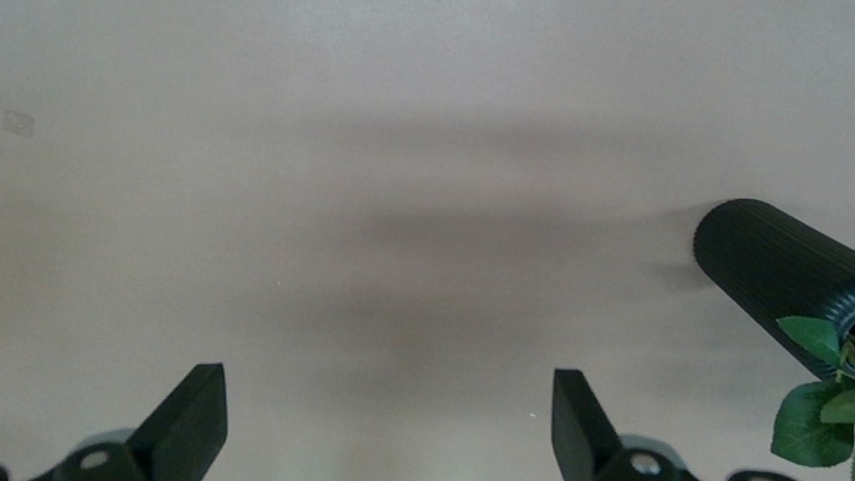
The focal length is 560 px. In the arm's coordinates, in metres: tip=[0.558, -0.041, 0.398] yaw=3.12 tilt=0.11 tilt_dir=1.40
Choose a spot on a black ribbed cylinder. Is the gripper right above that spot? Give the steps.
Black ribbed cylinder: pixel (775, 264)
Spot straight below the gripper: (422, 144)
Offset right in the image ≈ 0.292 m
Offset up in the image ≈ -0.080 m
Image right, in the arm's axes = (cos(yaw), sin(yaw)) = (cos(3.12), sin(3.12)) = (-1.000, 0.022)
Image up, in the arm's axes = (-sin(yaw), cos(yaw)) = (-0.022, -1.000)
Move = offset right × image right + offset up × image up = 0.292 × (-1.000, 0.022) + (-0.080) × (-0.022, -1.000) = (-0.290, 0.086) m
Goal = tip + move = (0.558, -0.041) + (-0.290, 0.086) = (0.268, 0.045) m
Length of the move = √((-0.290)² + 0.086²) = 0.302 m
Lined up (within 0.02 m)? 0.302 ≥ 0.02, so no
